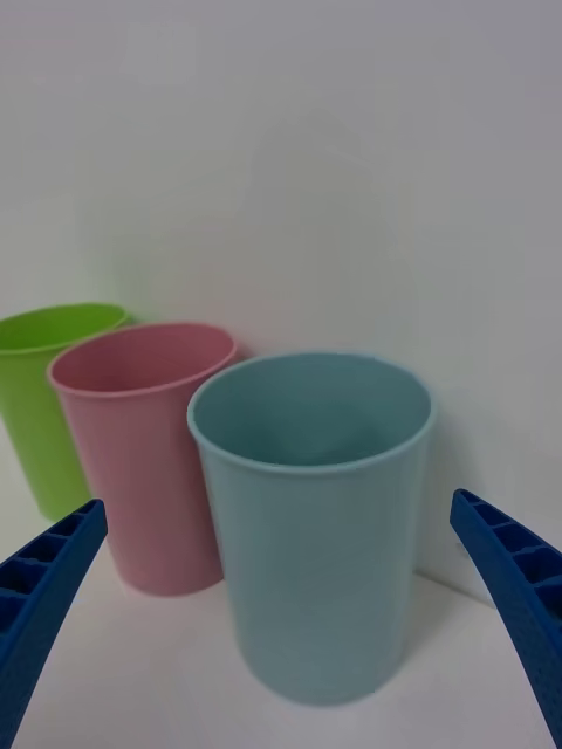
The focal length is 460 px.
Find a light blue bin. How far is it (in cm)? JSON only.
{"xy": [315, 493], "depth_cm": 24.6}
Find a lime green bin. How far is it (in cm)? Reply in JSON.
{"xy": [35, 423], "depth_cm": 47.6}
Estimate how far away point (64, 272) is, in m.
0.63
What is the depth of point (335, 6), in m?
0.31
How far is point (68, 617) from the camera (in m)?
0.41
